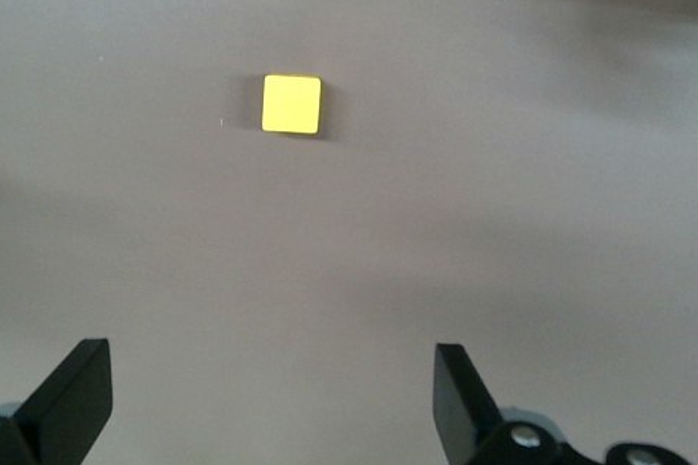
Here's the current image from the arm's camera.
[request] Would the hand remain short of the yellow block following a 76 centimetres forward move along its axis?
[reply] No.
